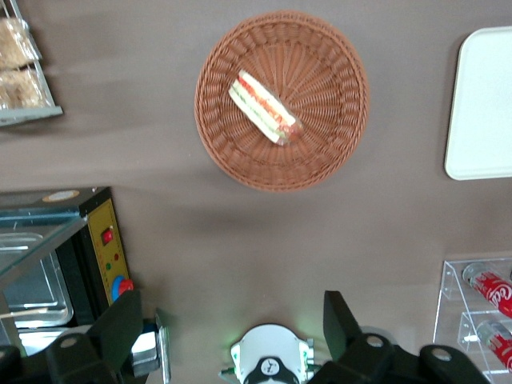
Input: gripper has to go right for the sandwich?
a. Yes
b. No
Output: a
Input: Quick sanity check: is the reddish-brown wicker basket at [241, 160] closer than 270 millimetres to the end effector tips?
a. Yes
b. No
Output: b
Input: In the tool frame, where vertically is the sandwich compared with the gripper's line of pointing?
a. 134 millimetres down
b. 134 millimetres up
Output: b
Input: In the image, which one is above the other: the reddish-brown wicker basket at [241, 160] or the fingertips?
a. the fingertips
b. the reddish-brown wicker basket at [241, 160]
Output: b
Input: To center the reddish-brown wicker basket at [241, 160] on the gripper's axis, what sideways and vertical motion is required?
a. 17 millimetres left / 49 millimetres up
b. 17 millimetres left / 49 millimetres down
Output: a
